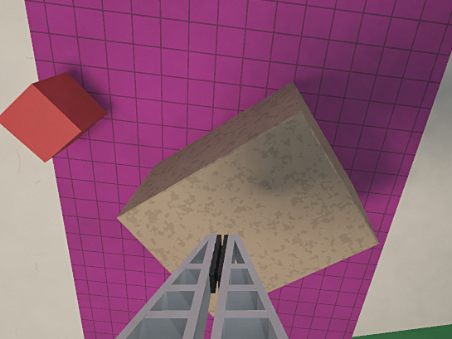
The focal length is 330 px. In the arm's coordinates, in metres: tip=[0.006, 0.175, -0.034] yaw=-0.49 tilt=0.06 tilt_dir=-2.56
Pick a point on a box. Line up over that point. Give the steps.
Box: pixel (255, 196)
Spot straight below the gripper: (232, 197)
Error right in the picture: about 0.011 m
Error up in the picture: about 0.001 m
Picture right, in the arm's axes = (cos(yaw), sin(yaw)) = (cos(-0.49), sin(-0.49)) = (0.882, -0.471)
Picture up, in the arm's axes = (-sin(yaw), cos(yaw)) = (0.471, 0.882)
Move = error right * picture right + error up * picture up = 0.011 * (0.882, -0.471) + 0.001 * (0.471, 0.882) = (0.010, -0.004) m
Target = tip + move = (0.006, 0.175) + (0.010, -0.004) = (0.016, 0.171) m
Length of the move = sqrt(0.010^2 + (-0.004)^2) = 0.011 m
Already lined up (within 0.02 m)? 0.011 < 0.02, so yes
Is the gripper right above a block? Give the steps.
Block: pixel (51, 115)
Spot straight below the gripper: (232, 197)
Error right in the picture: about -0.099 m
Error up in the picture: about 0.031 m
Picture right, in the arm's axes = (cos(yaw), sin(yaw)) = (cos(-0.49), sin(-0.49)) = (0.882, -0.471)
Picture up, in the arm's axes = (-sin(yaw), cos(yaw)) = (0.471, 0.882)
Move = error right * picture right + error up * picture up = -0.099 * (0.882, -0.471) + 0.031 * (0.471, 0.882) = (-0.073, 0.074) m
Target = tip + move = (0.006, 0.175) + (-0.073, 0.074) = (-0.067, 0.249) m
Length of the move = sqrt((-0.073)^2 + 0.074^2) = 0.104 m
Lined up (within 0.02 m)? 0.104 >= 0.02, so no
